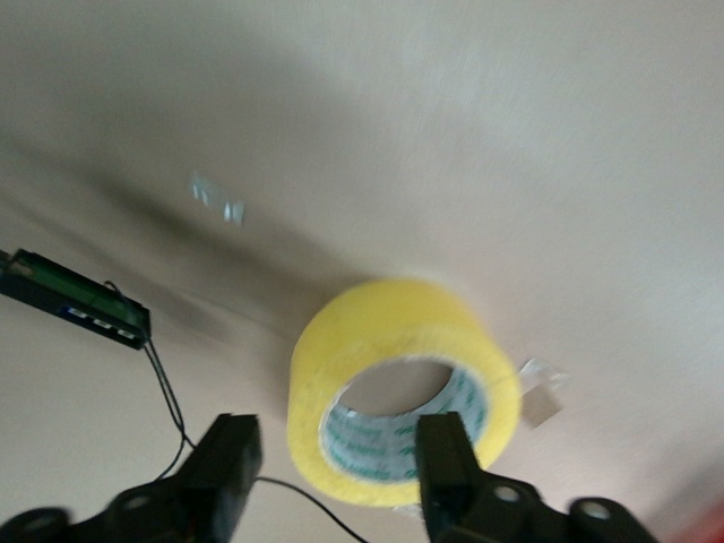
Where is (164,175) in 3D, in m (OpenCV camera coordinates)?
(-0.085, -0.043, 0.185)

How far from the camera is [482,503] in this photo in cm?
10.4

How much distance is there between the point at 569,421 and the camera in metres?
0.275

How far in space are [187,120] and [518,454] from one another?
0.882 ft

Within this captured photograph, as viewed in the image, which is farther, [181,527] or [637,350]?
[637,350]

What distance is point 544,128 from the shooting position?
198 millimetres

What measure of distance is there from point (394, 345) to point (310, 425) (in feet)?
0.174

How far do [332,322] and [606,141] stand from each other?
15.3 cm

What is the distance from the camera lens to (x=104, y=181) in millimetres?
183

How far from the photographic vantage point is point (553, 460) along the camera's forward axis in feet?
0.943

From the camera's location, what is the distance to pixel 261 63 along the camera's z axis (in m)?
0.171

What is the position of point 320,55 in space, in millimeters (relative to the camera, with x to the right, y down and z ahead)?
(-18, -87, 173)

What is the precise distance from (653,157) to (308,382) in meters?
0.193

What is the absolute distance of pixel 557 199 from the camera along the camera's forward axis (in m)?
0.213

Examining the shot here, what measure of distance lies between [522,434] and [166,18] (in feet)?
0.935

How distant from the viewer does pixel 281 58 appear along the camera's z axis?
171 mm

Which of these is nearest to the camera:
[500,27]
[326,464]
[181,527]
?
[181,527]

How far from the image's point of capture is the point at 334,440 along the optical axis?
218 mm

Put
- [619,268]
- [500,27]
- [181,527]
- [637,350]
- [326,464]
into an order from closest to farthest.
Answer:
[181,527]
[500,27]
[326,464]
[619,268]
[637,350]

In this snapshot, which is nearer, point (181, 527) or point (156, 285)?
point (181, 527)

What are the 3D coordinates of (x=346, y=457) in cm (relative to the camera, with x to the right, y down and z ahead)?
(-0.9, 9.0, 21.8)

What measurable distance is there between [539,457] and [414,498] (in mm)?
107

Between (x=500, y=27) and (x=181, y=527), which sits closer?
(x=181, y=527)
